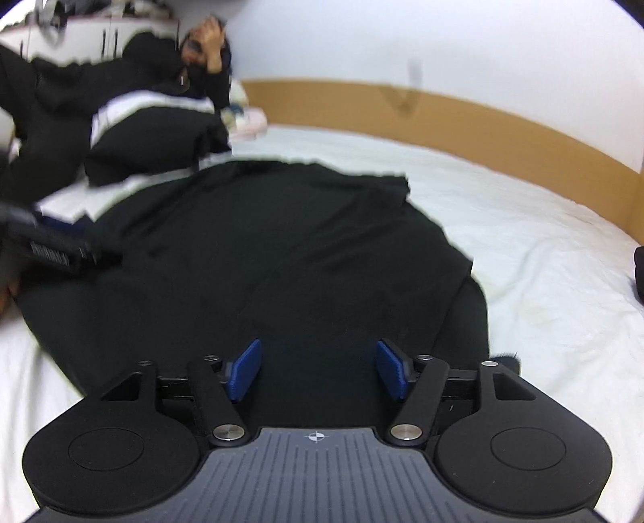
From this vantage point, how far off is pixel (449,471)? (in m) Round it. 0.05 m
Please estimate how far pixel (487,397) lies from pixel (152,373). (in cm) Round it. 10 cm
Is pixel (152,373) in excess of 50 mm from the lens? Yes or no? yes
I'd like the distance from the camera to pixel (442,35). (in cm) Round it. 65 cm
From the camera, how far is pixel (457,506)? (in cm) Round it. 4 cm
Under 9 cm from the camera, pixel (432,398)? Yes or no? yes
